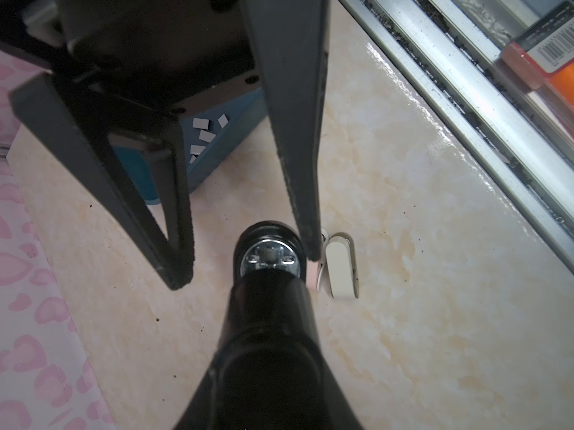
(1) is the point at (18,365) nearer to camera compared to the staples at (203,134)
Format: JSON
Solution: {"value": false}
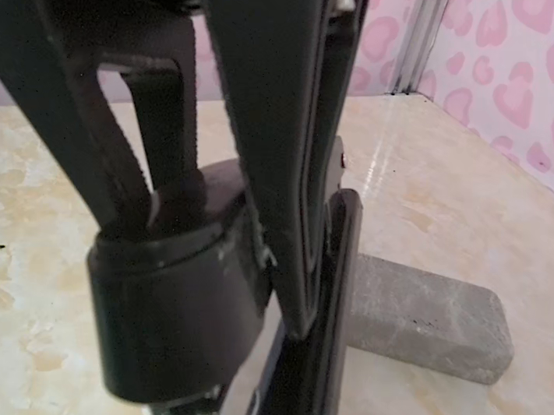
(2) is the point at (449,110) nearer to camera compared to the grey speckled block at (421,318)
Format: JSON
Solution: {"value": false}
